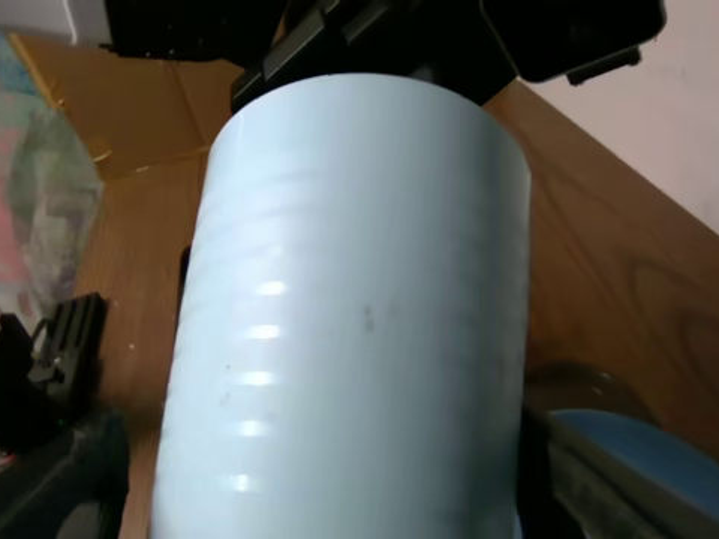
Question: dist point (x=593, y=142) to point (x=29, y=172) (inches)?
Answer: 39.0 in

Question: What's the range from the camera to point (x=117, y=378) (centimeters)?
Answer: 55.0 cm

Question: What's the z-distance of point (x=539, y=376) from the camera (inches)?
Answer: 18.5 in

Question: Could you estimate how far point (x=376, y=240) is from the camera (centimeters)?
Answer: 7.1 cm

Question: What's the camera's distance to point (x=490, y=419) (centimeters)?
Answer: 7.4 cm

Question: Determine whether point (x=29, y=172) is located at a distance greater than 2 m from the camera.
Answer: no

